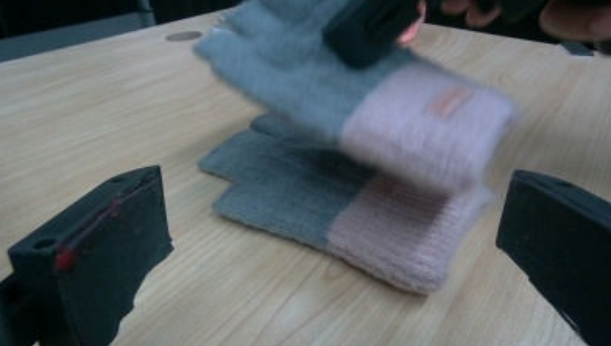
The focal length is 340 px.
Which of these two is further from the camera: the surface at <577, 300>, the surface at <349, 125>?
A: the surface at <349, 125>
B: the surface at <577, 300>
A: the surface at <349, 125>
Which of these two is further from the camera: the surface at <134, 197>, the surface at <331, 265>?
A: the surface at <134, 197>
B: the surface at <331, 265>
B: the surface at <331, 265>
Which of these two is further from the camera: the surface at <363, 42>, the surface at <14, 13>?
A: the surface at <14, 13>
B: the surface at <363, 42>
A: the surface at <14, 13>
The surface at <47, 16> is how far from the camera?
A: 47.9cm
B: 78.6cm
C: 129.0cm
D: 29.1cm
C: 129.0cm
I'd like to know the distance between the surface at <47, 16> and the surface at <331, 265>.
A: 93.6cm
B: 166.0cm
B: 166.0cm
